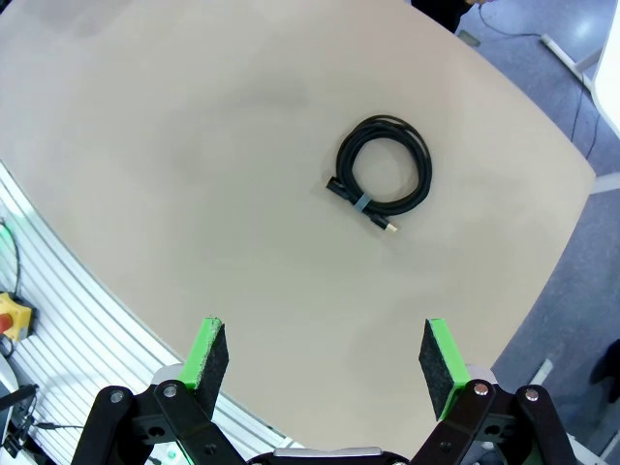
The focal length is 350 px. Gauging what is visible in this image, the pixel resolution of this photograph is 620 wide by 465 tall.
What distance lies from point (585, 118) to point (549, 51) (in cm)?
38.9

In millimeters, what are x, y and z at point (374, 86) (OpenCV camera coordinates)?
(84, -203, 435)

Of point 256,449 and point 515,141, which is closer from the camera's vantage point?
point 515,141

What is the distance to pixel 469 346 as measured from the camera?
0.42 m

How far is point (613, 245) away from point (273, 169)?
5.896 feet

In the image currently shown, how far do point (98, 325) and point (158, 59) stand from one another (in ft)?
1.56

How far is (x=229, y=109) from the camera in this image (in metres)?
0.43

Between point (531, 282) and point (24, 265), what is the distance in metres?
0.93

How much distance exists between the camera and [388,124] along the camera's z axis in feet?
1.36

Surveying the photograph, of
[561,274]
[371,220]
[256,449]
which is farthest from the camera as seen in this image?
[561,274]

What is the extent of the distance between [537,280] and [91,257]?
627 millimetres

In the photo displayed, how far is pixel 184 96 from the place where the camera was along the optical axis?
0.43 meters

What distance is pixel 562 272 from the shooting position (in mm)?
1300

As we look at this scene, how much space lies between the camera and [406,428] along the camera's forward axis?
421mm

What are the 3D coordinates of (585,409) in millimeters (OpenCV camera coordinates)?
(1440, 892, 1281)

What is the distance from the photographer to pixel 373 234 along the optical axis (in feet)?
1.40

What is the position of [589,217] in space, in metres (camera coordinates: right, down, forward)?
(1.326, -0.105, 1.307)

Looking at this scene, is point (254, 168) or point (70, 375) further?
point (70, 375)

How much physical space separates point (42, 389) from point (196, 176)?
24.61 inches

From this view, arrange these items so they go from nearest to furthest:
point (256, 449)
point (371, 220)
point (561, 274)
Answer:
point (371, 220), point (256, 449), point (561, 274)

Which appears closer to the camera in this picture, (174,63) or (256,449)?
(174,63)

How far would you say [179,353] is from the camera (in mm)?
421

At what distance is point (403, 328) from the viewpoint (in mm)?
425
